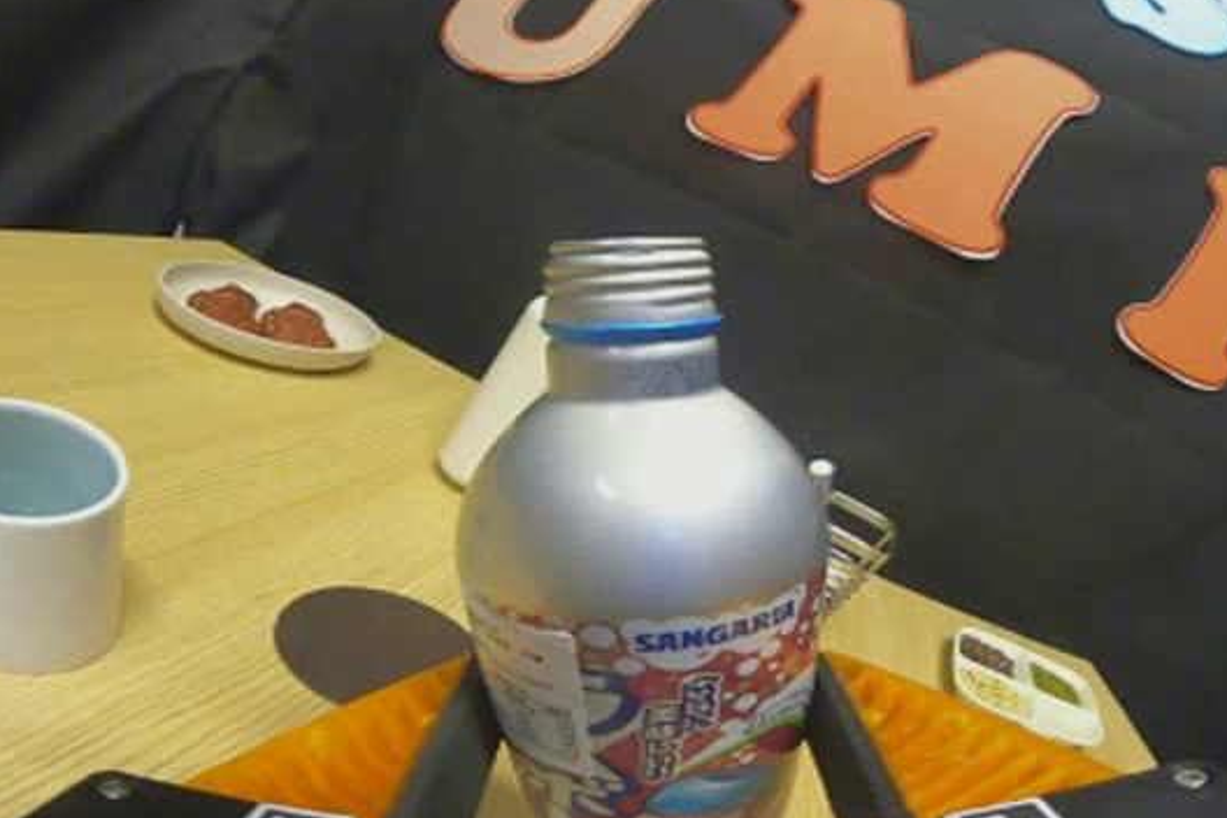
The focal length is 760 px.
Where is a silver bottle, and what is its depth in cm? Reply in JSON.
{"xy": [644, 498], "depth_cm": 10.5}
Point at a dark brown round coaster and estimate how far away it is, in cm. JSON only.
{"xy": [366, 637], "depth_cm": 31.3}
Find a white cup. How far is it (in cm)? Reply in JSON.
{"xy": [15, 475], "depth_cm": 19.9}
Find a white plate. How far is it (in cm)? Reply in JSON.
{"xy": [191, 277], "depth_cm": 58.7}
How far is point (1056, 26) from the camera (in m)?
0.64
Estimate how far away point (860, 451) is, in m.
0.79
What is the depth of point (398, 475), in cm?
49.1
